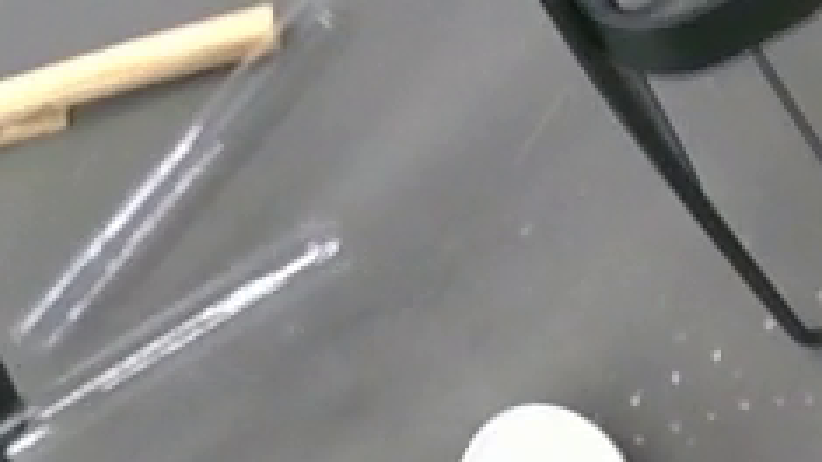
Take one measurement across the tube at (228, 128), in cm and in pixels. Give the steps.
Real span ≈ 14.7 cm
Edges: (39, 349), (333, 7)
Span in pixels = √((333 - 39)² + (349 - 7)²) = 451 px
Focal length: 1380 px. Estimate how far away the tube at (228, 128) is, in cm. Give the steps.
Distance = focal length × real span / span in pixels = 1380 × 14.7 / 451 = 45.0 cm
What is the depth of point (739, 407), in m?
0.345
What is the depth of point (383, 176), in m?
0.415
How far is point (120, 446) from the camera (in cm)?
42.0
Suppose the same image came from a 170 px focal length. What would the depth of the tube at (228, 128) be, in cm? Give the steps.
Distance = focal length × real span / span in pixels = 170 × 14.7 / 451 = 5.5 cm
